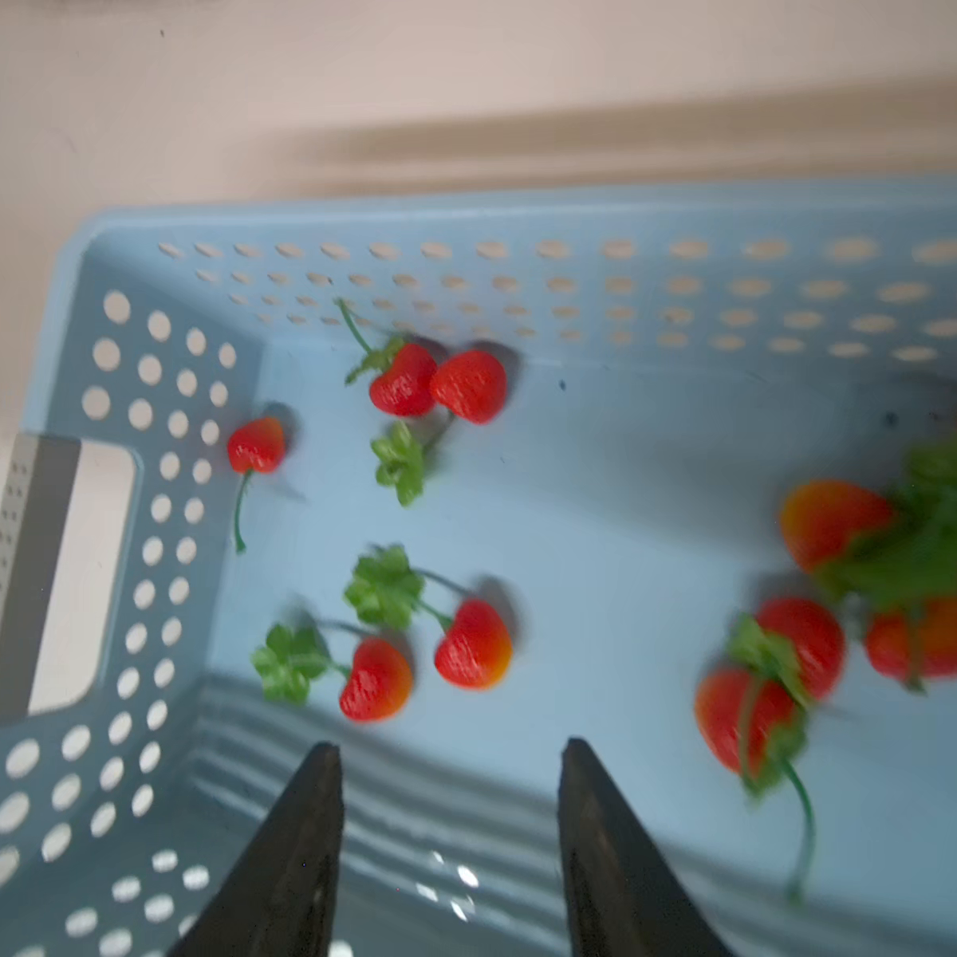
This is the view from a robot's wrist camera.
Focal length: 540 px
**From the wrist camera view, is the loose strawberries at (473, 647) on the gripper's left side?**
no

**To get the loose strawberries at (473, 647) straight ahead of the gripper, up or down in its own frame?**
down

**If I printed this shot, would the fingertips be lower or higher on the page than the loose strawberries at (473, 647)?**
lower

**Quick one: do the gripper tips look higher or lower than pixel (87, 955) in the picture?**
higher

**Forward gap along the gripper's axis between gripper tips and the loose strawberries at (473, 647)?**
7.2 cm

